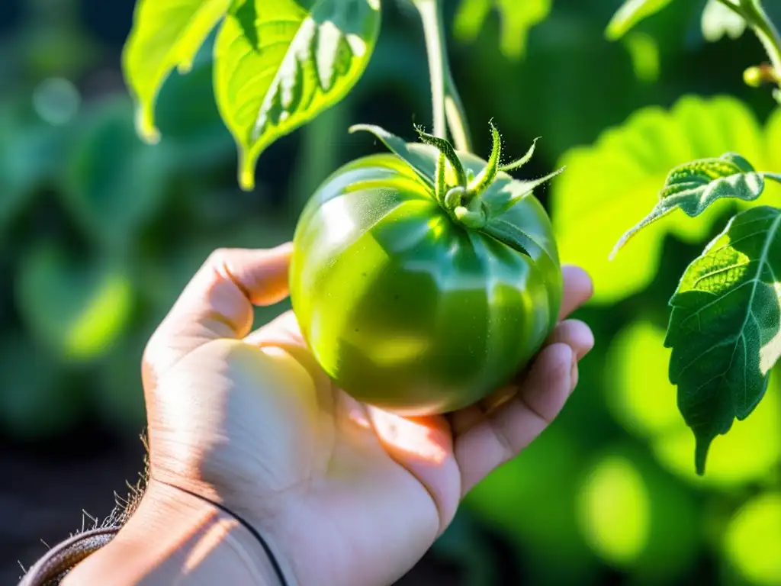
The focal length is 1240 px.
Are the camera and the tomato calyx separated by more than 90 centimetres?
no

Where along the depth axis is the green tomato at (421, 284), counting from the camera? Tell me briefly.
Its depth is about 36.2 centimetres.

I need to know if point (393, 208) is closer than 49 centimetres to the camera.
yes

